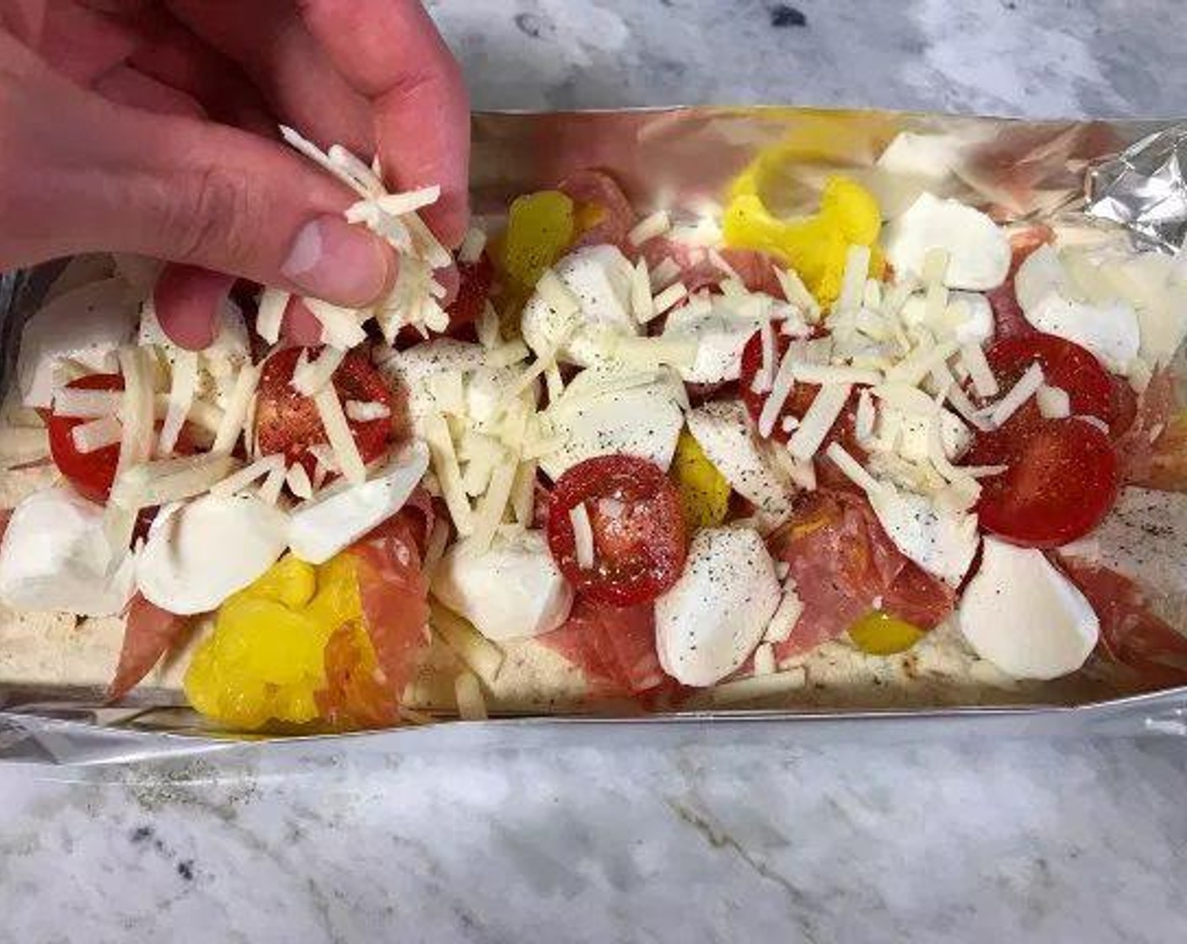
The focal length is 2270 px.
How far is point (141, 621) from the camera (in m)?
0.449
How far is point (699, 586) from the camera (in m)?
0.444
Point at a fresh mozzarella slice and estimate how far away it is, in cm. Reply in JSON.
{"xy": [716, 606], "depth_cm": 44.2}
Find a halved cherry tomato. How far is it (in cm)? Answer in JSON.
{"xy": [620, 528], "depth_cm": 44.3}
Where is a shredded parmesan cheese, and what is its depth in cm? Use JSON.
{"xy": [340, 435], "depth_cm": 44.4}
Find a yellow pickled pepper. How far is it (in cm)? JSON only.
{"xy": [273, 644], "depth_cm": 43.3}
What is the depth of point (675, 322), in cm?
48.0
